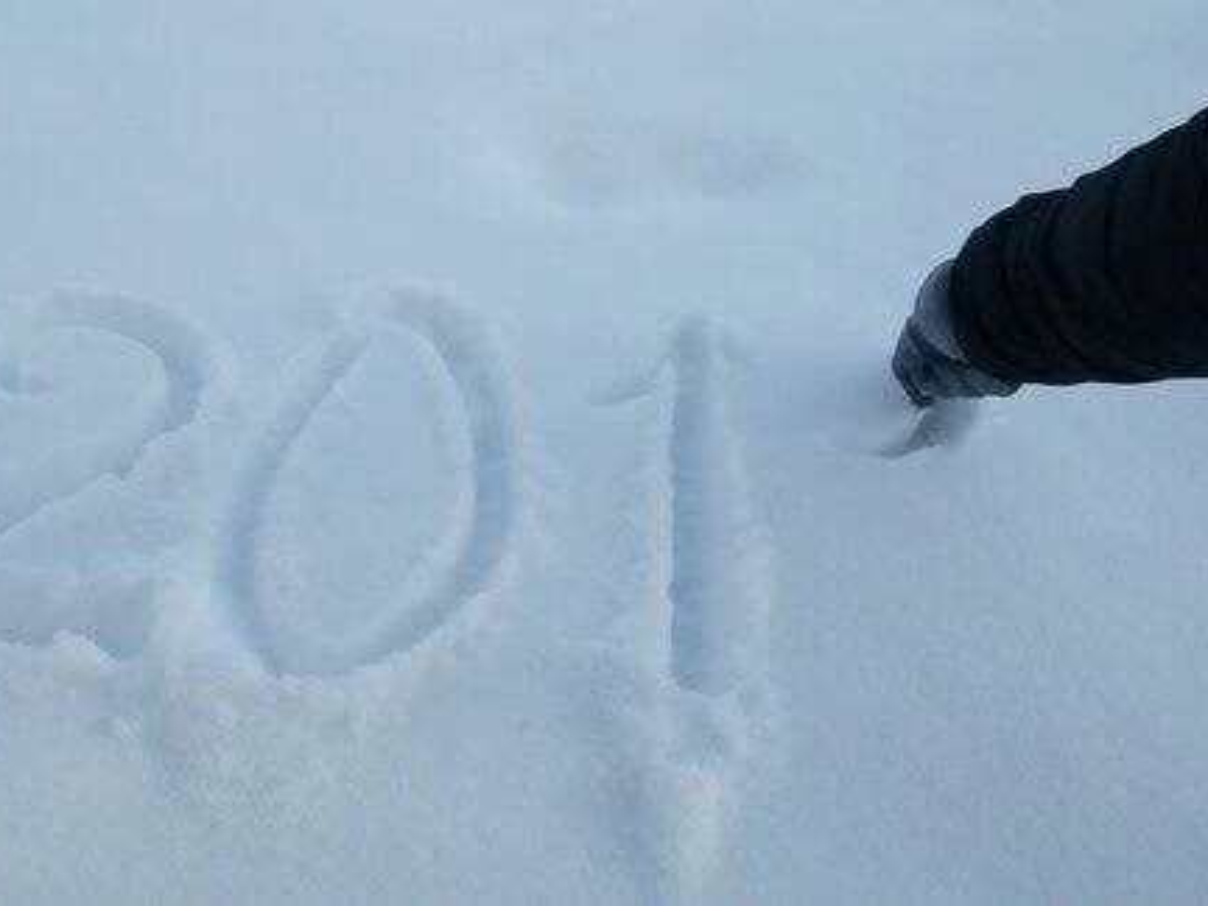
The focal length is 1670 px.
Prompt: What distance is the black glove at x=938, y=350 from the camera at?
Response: 141.4 cm.

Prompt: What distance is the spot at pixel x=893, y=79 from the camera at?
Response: 202.3 cm.

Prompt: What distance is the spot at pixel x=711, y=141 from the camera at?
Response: 192.1 cm.

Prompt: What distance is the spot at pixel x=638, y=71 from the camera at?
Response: 203.3 cm.

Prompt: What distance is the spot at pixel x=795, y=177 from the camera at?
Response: 186.5 cm.

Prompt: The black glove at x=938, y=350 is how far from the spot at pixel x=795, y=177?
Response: 50.4 cm.

